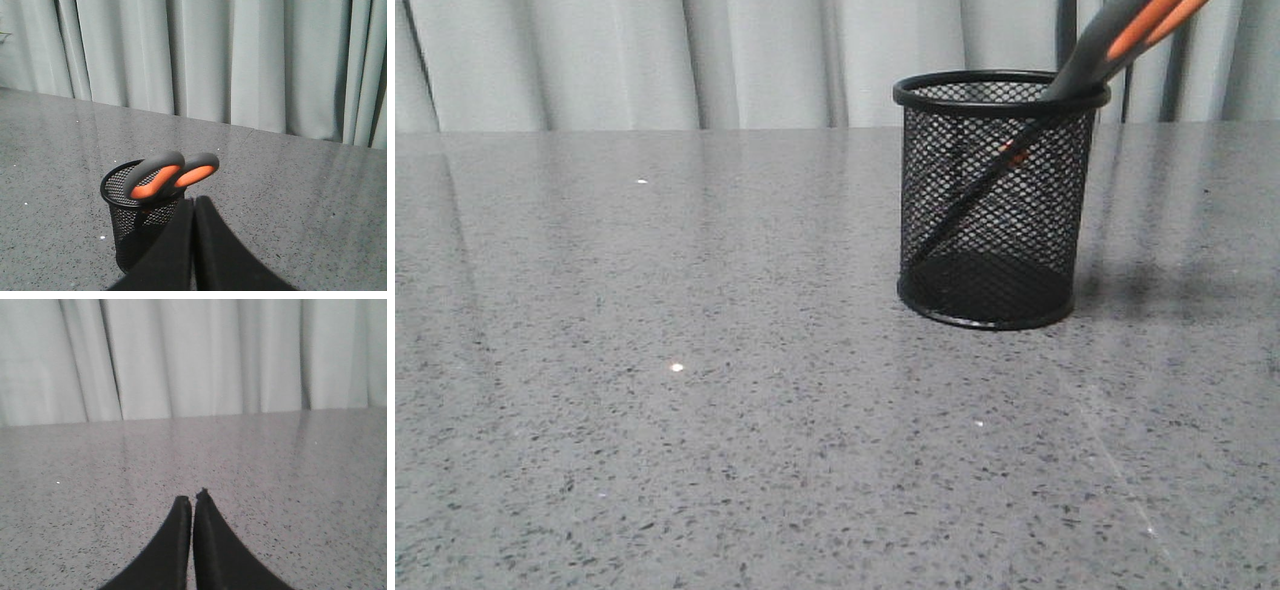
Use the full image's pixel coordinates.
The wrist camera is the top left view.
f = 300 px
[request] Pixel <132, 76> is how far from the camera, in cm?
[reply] I'd say 81.7cm.
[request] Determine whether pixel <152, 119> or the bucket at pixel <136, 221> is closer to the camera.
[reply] Looks like the bucket at pixel <136, 221>.
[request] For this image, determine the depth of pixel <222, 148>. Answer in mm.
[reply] Maybe 592mm.
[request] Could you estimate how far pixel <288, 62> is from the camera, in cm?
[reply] 64.7cm or so.
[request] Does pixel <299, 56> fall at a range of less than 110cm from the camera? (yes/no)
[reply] Yes.
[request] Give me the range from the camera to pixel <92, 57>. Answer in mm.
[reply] Around 815mm.
